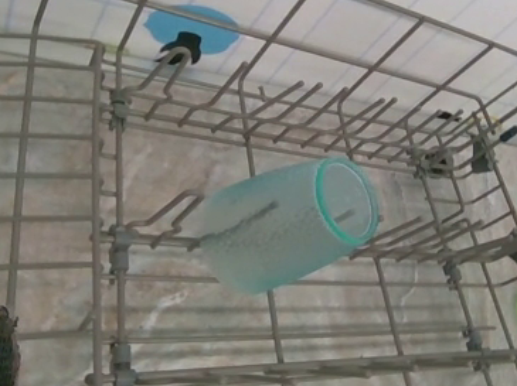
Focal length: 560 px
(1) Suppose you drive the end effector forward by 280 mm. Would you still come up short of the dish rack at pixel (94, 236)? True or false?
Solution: False.
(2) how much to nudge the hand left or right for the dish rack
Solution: Left: 106 mm.
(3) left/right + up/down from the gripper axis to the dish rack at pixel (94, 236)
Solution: Left: 106 mm, then down: 120 mm.
